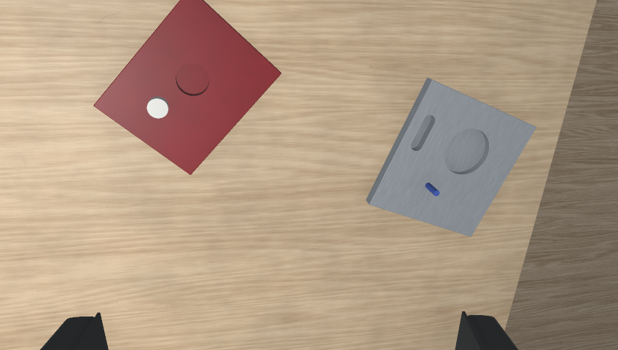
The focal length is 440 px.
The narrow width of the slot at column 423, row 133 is 1.2 centimetres.
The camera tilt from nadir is 26 degrees.
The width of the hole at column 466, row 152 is 4.7 centimetres.
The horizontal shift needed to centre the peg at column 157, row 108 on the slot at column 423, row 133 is 23.2 centimetres.
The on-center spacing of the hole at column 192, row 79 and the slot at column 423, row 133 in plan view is 20.8 centimetres.
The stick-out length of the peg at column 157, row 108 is 0.7 centimetres.
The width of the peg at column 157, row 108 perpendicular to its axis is 1.6 centimetres.
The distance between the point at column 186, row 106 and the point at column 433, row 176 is 23.8 centimetres.
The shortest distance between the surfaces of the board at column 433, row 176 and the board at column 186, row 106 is 12.6 centimetres.
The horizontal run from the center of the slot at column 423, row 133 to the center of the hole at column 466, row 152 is 5.3 centimetres.
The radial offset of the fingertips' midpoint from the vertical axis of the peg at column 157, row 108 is 5.7 centimetres.
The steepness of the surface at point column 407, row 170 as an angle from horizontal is 0 degrees.
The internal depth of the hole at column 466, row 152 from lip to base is 0.6 centimetres.
